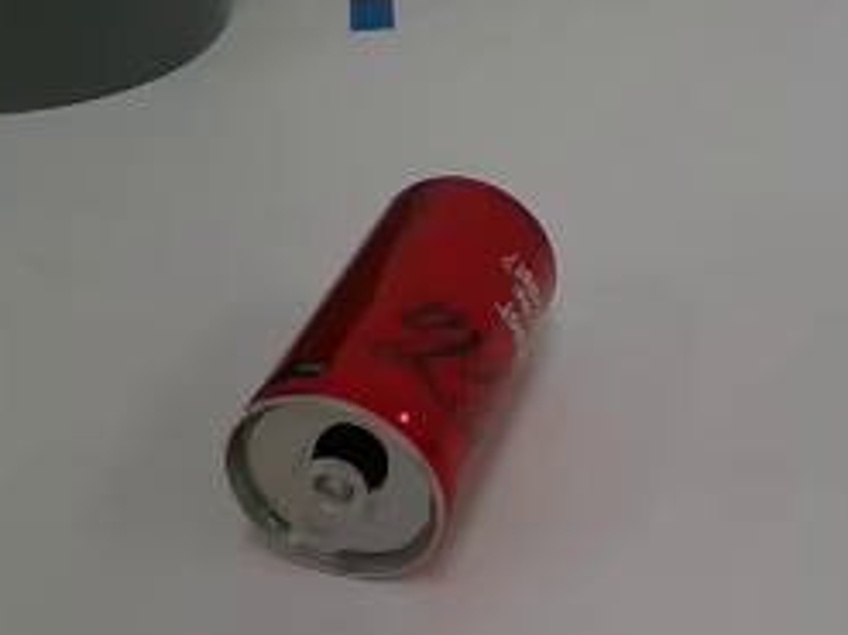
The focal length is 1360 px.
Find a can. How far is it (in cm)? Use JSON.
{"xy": [372, 430], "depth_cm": 29.2}
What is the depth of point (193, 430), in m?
0.362
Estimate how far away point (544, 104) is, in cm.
50.8
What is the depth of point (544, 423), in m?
0.359
